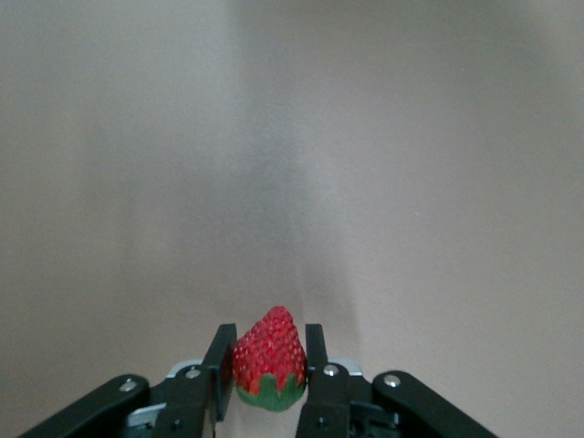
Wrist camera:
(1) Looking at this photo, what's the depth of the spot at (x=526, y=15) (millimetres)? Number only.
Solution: 243
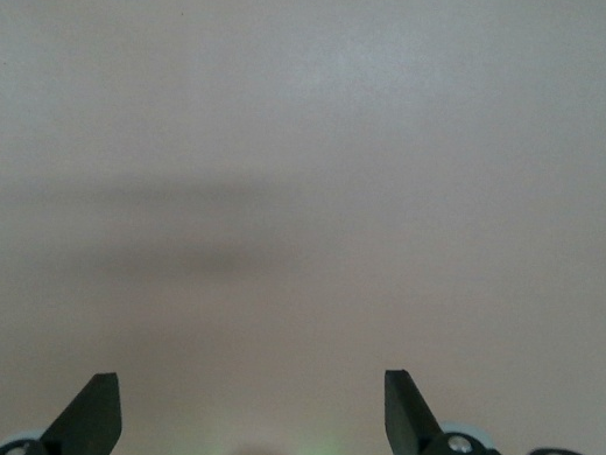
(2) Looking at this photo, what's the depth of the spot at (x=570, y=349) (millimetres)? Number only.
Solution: 707
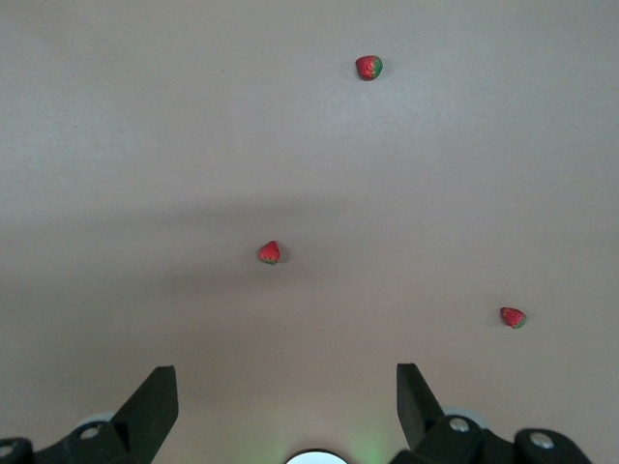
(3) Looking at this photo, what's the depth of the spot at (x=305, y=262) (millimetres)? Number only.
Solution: 617
